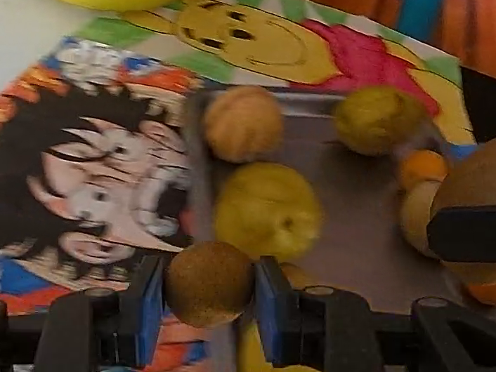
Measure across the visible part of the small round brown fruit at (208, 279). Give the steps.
True span ≈ 2.6 cm
Endpoints: (208, 241), (208, 328)
Span in pixels = 328 − 241 = 87 px
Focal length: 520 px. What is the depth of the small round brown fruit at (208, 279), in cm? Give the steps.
Distance = focal length × true span / span in pixels = 520 × 2.6 / 87 = 15.5 cm
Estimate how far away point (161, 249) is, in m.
0.276
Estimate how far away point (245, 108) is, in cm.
32.4
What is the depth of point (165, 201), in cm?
30.5
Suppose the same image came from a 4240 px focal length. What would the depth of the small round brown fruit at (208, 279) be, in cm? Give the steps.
Distance = focal length × true span / span in pixels = 4240 × 2.6 / 87 = 126.7 cm
